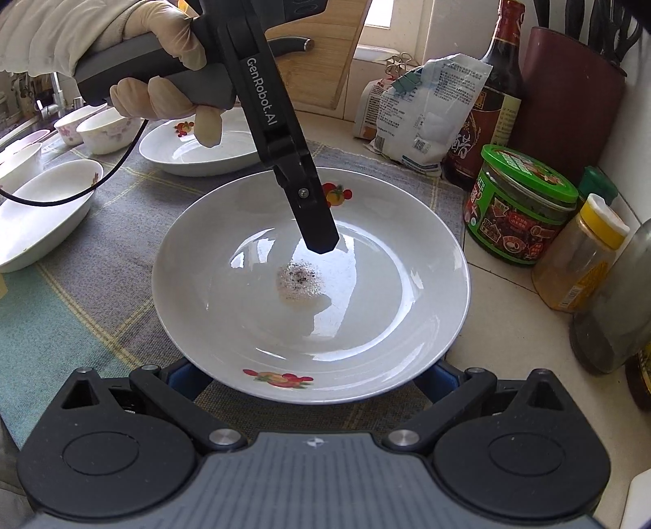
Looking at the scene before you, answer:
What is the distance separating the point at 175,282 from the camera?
14.3 centimetres

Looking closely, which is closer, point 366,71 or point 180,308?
point 180,308

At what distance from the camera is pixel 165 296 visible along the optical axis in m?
0.131

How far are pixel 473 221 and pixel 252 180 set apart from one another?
7.77 inches

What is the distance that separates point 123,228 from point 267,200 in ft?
0.468

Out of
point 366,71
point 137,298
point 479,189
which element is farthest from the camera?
point 366,71

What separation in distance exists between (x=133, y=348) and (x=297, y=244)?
0.123m

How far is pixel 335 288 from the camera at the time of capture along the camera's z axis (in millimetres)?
168

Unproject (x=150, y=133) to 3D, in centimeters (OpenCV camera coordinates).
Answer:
(-20.4, -18.1, 30.6)

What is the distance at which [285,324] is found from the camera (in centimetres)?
15.4

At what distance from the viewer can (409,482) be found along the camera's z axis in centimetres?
4.2

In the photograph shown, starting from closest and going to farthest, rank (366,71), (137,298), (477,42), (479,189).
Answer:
(137,298) < (479,189) < (477,42) < (366,71)

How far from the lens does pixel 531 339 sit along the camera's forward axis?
0.601ft

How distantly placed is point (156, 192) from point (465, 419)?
0.315 meters

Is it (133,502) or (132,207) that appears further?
(132,207)

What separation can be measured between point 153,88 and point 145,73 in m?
0.016

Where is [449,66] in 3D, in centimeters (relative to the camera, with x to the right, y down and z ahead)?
(14.2, -22.4, 23.8)

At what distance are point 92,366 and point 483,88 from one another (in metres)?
0.410

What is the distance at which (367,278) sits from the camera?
0.568ft

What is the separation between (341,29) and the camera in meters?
0.279

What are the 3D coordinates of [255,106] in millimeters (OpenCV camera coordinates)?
(-24, -70, 108)

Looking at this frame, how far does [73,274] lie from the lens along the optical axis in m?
0.194

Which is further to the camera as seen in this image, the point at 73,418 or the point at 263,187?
the point at 263,187
